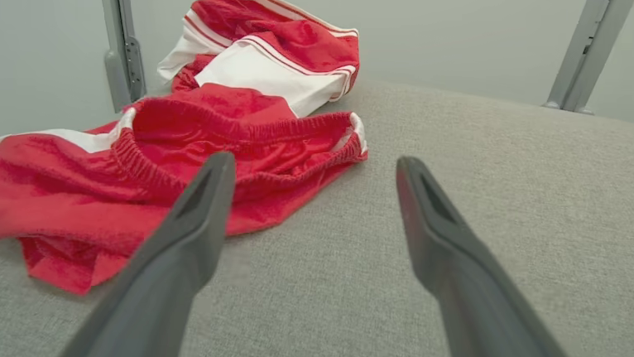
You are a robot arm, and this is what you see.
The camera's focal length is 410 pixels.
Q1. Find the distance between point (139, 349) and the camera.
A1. Approx. 6.2 cm

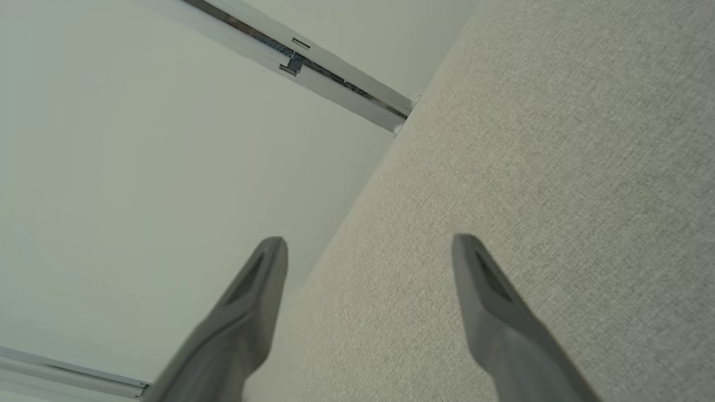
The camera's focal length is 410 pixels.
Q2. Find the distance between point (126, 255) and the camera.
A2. Approx. 93.5 cm

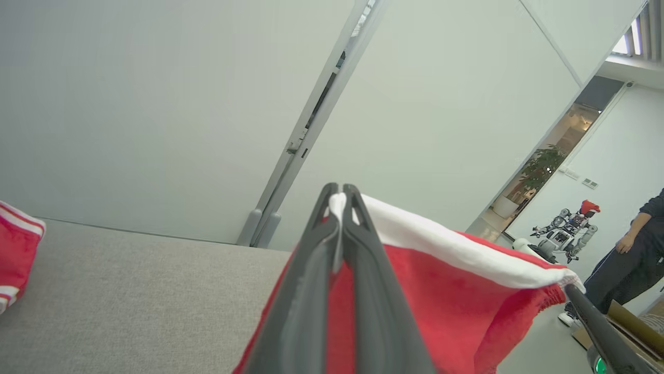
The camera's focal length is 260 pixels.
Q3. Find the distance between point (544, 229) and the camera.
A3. Approx. 311.2 cm

